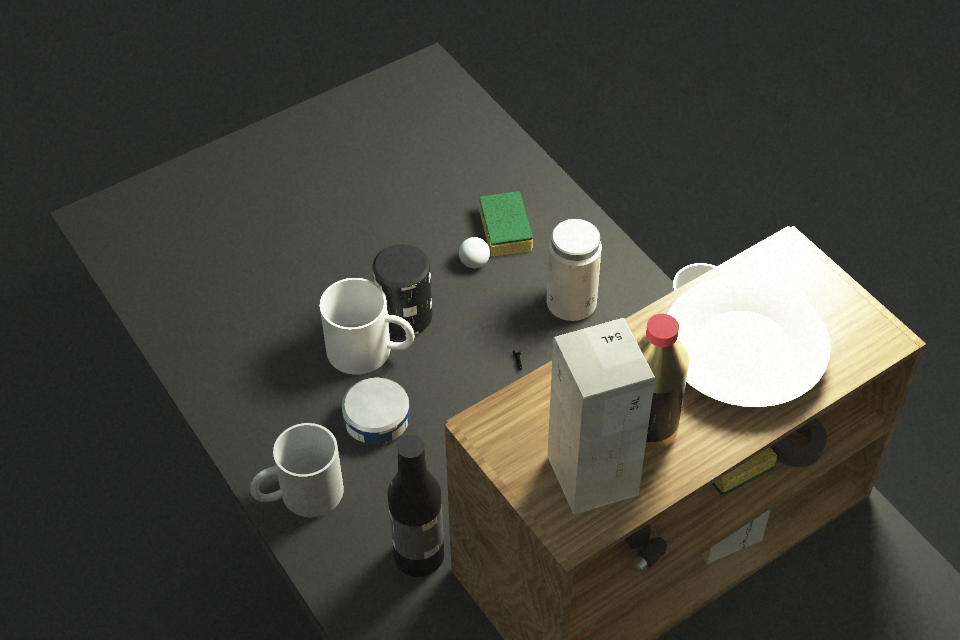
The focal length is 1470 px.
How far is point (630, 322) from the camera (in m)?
1.591
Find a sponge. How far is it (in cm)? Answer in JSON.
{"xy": [505, 224], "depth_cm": 205.1}
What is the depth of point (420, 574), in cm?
173.6
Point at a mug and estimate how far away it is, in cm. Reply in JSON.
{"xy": [358, 311], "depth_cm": 195.5}
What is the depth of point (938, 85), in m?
3.312
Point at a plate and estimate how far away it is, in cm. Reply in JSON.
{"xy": [751, 341], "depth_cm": 156.8}
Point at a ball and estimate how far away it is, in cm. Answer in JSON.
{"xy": [474, 252], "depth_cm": 200.9}
